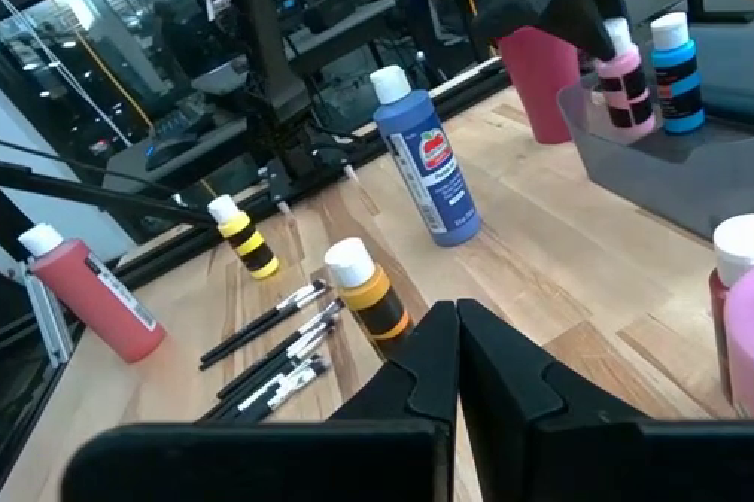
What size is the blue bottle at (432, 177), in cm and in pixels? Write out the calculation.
Physical span: about 16.6 cm
Edge pixels: (384, 69), (461, 243)
Apparent span = sqrt((461 - 384)^2 + (243 - 69)^2) = 190 px
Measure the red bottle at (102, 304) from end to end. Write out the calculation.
Physical span: about 16.4 cm
Edge pixels: (31, 228), (148, 352)
Apparent span = sqrt((148 - 31)^2 + (352 - 228)^2) = 170 px
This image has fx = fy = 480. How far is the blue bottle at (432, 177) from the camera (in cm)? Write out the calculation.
Distance from the camera = focal length * physical span / apparent span = 480 * 16.6 / 190 = 41.9 cm
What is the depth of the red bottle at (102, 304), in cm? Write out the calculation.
Distance from the camera = focal length * physical span / apparent span = 480 * 16.4 / 170 = 46.3 cm
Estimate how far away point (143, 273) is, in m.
0.695
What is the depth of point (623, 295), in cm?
32.0
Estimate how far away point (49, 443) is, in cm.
45.4
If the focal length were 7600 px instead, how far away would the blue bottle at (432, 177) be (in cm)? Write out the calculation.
Distance from the camera = focal length * physical span / apparent span = 7600 * 16.6 / 190 = 664.0 cm
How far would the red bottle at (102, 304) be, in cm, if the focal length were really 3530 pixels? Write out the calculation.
Distance from the camera = focal length * physical span / apparent span = 3530 * 16.4 / 170 = 340.5 cm
